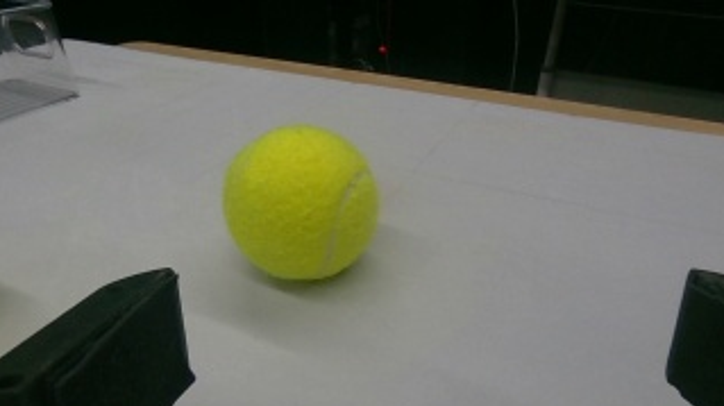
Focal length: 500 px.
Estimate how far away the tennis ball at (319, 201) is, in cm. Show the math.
Physical span ~ 6.2 cm
Endpoints: (223, 201), (377, 201)
Span in pixels = 377 - 223 = 154 px
Depth = focal length * physical span / span in pixels = 500 * 6.2 / 154 = 20.1 cm
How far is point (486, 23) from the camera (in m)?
1.499
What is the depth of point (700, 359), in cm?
8.3
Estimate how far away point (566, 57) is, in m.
1.409
